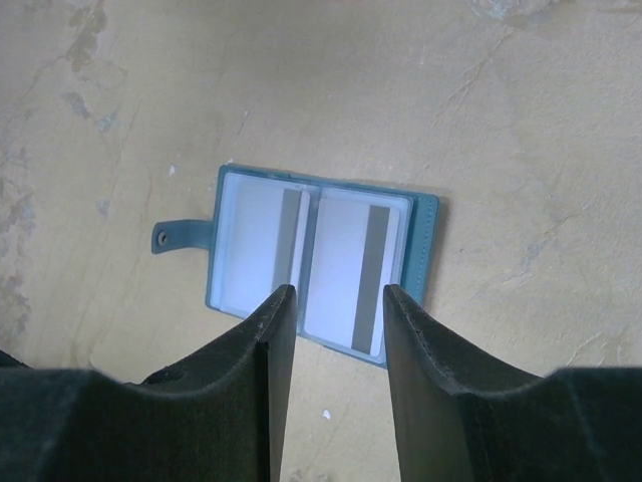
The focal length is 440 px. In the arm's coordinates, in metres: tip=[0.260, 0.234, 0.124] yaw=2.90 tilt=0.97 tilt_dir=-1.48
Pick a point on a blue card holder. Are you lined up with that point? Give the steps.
Blue card holder: at (330, 236)
Where the gripper would land, going straight down: (419, 275)
Error right in the picture ≈ -0.055 m
Error up in the picture ≈ 0.022 m
Picture right, in the arm's axes = (cos(yaw), sin(yaw)) = (cos(2.90), sin(2.90)) = (-0.971, 0.239)
Picture up, in the arm's axes = (-sin(yaw), cos(yaw)) = (-0.239, -0.971)
Move = error right × picture right + error up × picture up = -0.055 × (-0.971, 0.239) + 0.022 × (-0.239, -0.971) = (0.048, -0.035) m
New position = tip + move = (0.260, 0.234) + (0.048, -0.035) = (0.308, 0.199) m
Length of the move = √(0.048² + (-0.035)²) = 0.059 m
Lined up (within 0.02 m)? 0.059 ≥ 0.02, so no
